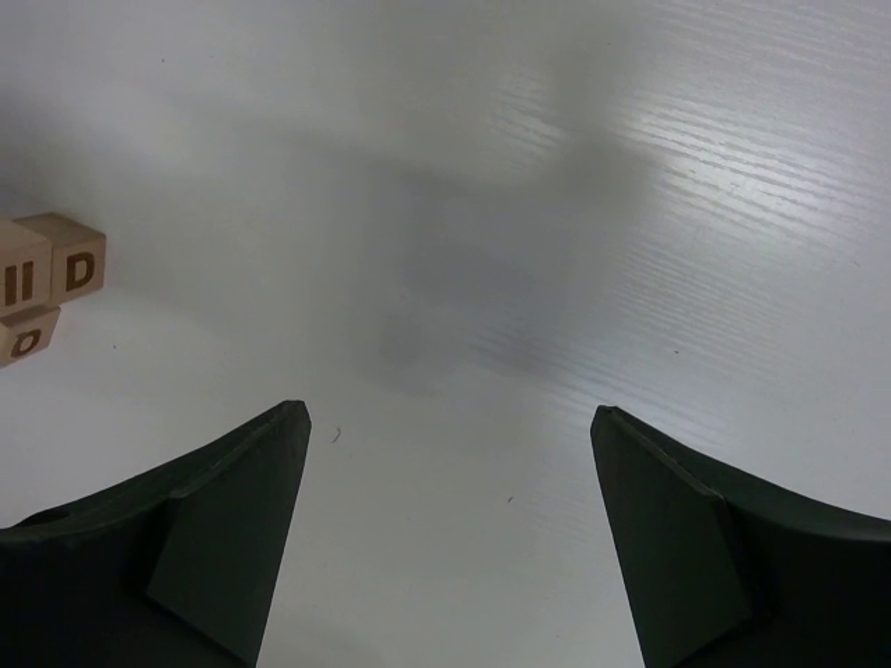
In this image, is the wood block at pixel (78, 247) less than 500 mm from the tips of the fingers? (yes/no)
yes
